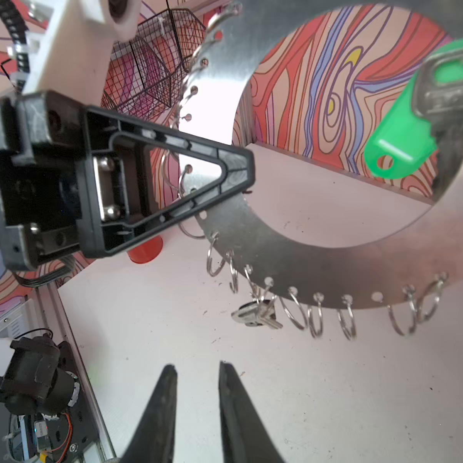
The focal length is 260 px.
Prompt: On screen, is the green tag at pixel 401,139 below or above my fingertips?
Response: Above.

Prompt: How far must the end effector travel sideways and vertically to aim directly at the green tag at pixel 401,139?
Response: Right by 8cm / up by 7cm.

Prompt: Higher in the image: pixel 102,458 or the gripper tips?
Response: The gripper tips.

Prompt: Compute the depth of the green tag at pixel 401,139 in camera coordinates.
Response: 10cm.

